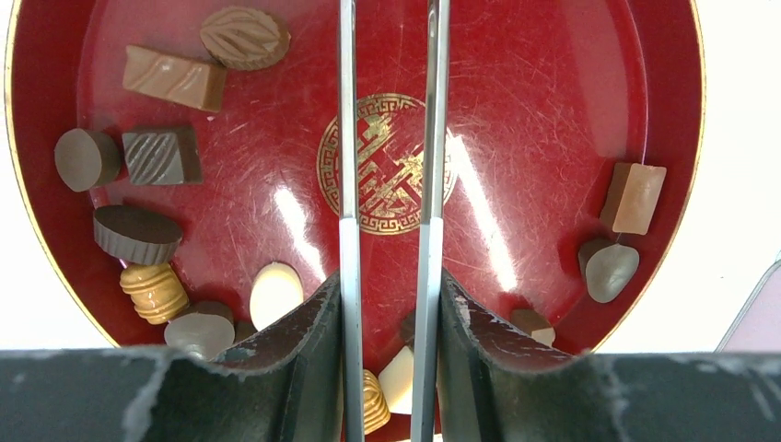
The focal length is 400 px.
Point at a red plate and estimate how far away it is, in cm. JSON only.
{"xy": [576, 73], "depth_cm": 19.7}
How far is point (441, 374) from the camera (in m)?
0.10
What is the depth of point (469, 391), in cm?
6.8
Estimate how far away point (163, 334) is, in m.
0.20
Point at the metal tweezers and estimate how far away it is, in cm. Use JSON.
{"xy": [432, 225], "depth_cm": 10.9}
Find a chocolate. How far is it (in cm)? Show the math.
Position in the image: (182, 80)
Opposite edges: (168, 100), (178, 57)
Apparent size = sqrt((178 - 168)^2 + (100 - 57)^2) = 44 px
Physical size ≈ 1.8 cm
Depth = focal length * physical size / apparent size = 400 * 1.8 / 44 = 16.4 cm
